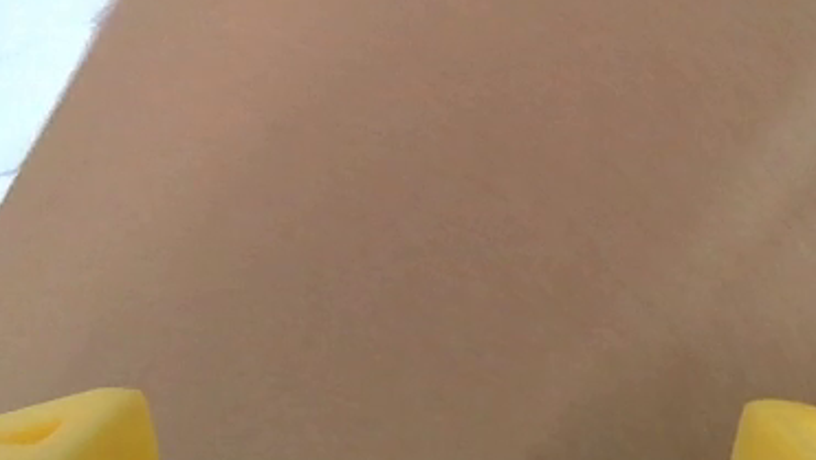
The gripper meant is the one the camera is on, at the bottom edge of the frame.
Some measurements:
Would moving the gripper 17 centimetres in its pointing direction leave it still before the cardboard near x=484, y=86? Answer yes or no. No
